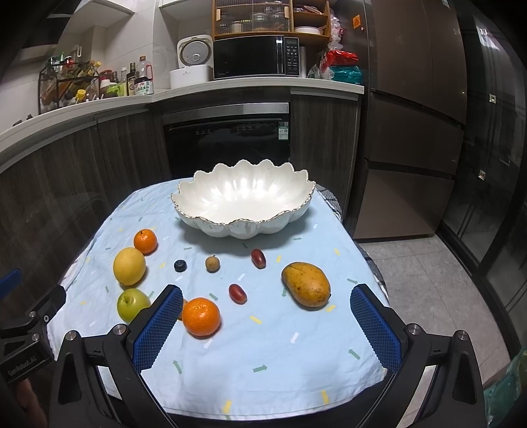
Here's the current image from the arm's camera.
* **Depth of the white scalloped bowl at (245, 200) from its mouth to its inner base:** 6.2 cm
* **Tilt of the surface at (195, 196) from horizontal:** 50 deg
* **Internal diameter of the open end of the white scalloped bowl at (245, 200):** 27.1 cm
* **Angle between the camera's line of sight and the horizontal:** 31 deg
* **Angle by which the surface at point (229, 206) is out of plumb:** 88 deg
